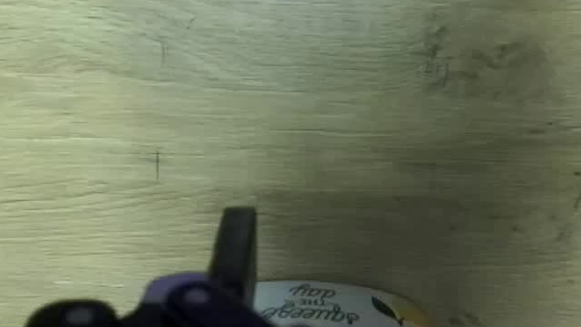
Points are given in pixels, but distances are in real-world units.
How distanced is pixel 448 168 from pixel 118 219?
18.9cm

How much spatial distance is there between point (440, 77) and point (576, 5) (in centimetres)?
7.7

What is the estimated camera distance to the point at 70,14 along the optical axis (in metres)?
0.345

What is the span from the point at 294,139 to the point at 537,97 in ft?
0.436

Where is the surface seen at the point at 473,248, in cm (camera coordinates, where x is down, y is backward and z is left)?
(5.0, -38.6, -10.7)

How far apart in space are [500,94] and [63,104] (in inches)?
9.25

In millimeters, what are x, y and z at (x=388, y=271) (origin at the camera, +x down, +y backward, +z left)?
(64, -391, -58)

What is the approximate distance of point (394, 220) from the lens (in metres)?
0.381

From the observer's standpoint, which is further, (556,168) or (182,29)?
(556,168)

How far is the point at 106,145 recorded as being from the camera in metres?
0.367

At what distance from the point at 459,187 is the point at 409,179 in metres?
0.029

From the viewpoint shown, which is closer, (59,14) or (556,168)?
(59,14)

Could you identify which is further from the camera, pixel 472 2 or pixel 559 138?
pixel 559 138

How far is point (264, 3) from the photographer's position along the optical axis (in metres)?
0.342

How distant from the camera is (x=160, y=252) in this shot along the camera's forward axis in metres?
0.388

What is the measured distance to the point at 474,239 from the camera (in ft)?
1.260

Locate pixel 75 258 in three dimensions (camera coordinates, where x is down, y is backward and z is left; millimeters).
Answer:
(56, -389, 126)

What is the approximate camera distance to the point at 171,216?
1.247ft

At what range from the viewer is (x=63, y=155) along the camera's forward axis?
0.369 meters

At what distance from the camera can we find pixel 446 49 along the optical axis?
0.349 meters

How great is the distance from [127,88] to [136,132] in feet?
0.081
